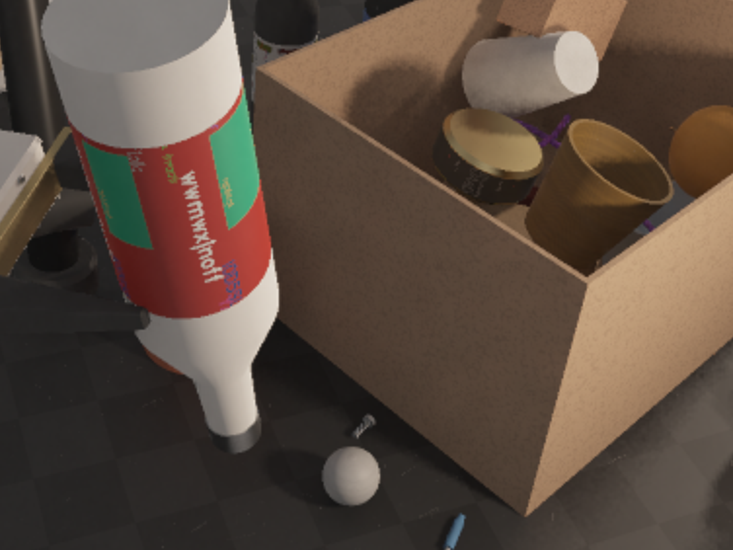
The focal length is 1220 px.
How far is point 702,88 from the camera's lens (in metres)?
1.081

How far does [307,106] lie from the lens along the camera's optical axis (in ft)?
2.779

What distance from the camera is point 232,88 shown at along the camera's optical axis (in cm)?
50.0

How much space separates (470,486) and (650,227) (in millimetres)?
262

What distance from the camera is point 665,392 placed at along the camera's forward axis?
97.0cm

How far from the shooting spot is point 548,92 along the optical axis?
98.0cm

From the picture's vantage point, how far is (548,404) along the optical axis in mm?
799

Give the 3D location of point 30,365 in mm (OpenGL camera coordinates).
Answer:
(-256, -69, -932)

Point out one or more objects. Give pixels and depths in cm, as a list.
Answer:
- cup [529,71]: 97.9 cm
- can [488,157]: 92.2 cm

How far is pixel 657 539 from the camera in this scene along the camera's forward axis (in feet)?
2.848

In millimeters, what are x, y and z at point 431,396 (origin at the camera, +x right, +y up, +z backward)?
(47, -87, -889)

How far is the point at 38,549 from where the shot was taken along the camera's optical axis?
0.813 meters

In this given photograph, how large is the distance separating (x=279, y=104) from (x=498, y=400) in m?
0.259
